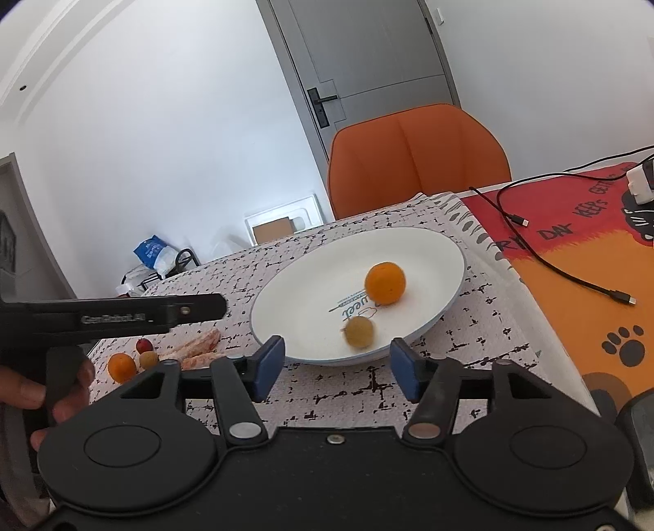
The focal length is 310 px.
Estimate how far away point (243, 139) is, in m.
1.605
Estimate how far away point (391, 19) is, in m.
1.227
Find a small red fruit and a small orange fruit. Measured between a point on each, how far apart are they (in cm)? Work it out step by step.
Small red fruit: pixel (144, 345), depth ≈ 33.6 cm
Small orange fruit: pixel (384, 284), depth ≈ 27.0 cm
Difference across the image ≈ 30.9 cm
Depth difference = 33.6 − 27.0 = 6.6 cm
Straight-line distance = √(difference across the image² + depth difference²) = √(30.9² + 6.6²) = 31.6 cm
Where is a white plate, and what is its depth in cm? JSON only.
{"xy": [307, 303], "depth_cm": 32.4}
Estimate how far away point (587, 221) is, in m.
0.292
